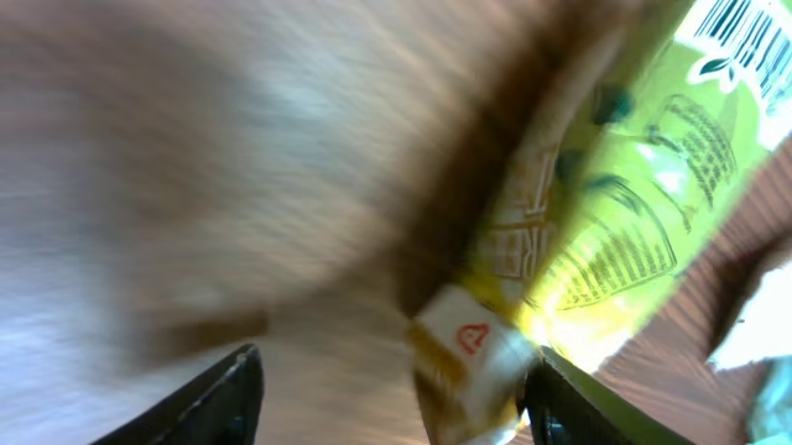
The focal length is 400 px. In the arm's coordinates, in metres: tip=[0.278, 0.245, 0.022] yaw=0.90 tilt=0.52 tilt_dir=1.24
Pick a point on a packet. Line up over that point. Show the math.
Packet: pixel (631, 179)
Spot straight below the gripper: (344, 313)
Error right in the picture ≈ 0.053 m
Error up in the picture ≈ 0.044 m
Picture right, in the arm's axes = (cos(yaw), sin(yaw)) = (cos(0.90), sin(0.90)) = (0.622, 0.783)
Picture up, in the arm's axes = (-sin(yaw), cos(yaw)) = (-0.783, 0.622)
Move = error right × picture right + error up × picture up = 0.053 × (0.622, 0.783) + 0.044 × (-0.783, 0.622) = (-0.001, 0.069) m
Target = tip + move = (0.278, 0.245) + (-0.001, 0.069) = (0.277, 0.314) m
Length of the move = √((-0.001)² + 0.069²) = 0.069 m
Lined up already (within 0.02 m)? 0.069 ≥ 0.02, so no
